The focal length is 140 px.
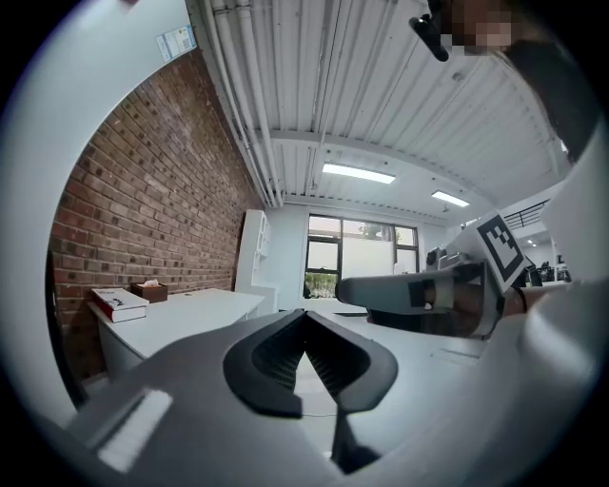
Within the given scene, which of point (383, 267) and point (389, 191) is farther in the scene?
point (383, 267)

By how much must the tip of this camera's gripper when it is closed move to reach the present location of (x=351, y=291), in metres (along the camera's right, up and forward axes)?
(0.034, 0.009, 0.012)

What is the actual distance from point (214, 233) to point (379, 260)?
13.266 feet

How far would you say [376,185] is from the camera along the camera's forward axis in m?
2.931

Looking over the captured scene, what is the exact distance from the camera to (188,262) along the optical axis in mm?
1051

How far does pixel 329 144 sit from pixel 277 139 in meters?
0.719

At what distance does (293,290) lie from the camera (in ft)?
10.826

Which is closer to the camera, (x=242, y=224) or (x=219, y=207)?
(x=219, y=207)

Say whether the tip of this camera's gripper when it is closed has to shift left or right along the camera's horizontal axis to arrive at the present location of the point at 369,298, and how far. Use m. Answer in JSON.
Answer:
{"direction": "right", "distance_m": 0.047}

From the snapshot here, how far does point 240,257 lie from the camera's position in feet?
6.712

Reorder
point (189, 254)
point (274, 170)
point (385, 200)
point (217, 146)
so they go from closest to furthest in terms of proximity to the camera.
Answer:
1. point (189, 254)
2. point (217, 146)
3. point (274, 170)
4. point (385, 200)

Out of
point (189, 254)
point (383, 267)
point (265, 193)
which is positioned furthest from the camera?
point (383, 267)

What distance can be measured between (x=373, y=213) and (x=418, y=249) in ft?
6.572

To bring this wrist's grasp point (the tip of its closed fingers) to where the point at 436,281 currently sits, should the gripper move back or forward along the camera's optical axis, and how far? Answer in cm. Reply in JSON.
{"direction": "back", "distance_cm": 2.1}

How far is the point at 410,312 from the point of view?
92 mm

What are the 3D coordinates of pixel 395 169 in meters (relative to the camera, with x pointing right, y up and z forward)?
(1.725, 1.385, 2.312)

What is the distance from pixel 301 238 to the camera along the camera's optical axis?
3554 millimetres

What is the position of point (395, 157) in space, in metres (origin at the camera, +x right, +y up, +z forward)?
(1.396, 1.312, 1.818)

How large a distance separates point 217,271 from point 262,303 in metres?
0.799

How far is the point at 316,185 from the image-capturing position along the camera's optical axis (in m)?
2.502

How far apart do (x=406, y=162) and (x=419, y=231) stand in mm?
3140

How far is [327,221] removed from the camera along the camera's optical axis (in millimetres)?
3984

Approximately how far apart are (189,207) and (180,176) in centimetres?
27.5

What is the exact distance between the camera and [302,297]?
3340 mm

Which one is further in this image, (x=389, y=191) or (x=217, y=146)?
(x=389, y=191)

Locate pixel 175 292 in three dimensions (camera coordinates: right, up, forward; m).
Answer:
(-1.025, -0.400, 0.880)

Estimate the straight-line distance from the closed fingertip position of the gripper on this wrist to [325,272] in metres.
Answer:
3.792
